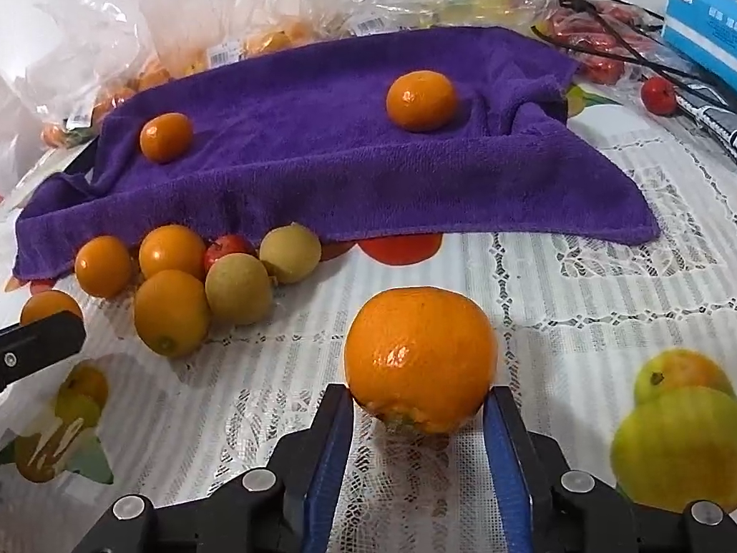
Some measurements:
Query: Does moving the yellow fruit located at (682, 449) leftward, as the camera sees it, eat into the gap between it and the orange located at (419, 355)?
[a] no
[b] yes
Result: b
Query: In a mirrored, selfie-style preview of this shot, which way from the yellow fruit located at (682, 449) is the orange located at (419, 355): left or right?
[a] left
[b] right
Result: b
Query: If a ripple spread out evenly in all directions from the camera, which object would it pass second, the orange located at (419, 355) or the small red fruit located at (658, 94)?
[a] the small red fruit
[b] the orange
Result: a
